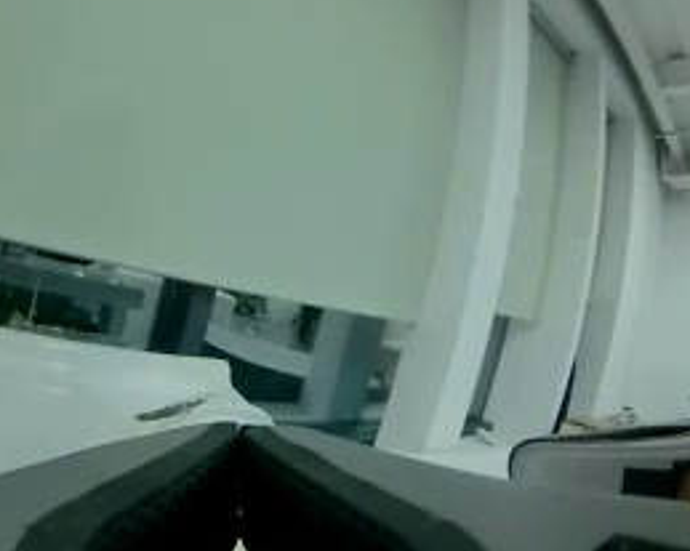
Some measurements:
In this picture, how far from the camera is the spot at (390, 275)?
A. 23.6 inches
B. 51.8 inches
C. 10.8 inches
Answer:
B.
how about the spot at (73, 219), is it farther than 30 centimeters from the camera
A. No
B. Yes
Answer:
B.
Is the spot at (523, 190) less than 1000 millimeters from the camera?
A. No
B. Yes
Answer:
A.
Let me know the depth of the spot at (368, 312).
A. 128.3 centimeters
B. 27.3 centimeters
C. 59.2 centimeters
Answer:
A.
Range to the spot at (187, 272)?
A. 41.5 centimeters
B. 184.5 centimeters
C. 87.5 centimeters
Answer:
C.
